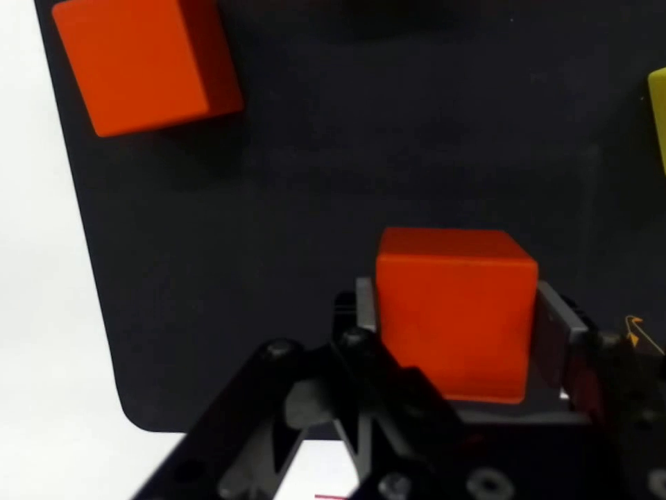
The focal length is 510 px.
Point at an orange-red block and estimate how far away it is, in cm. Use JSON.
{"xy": [146, 49], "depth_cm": 19.1}
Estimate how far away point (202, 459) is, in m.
0.088
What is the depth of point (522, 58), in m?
0.239
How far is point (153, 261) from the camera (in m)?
0.286
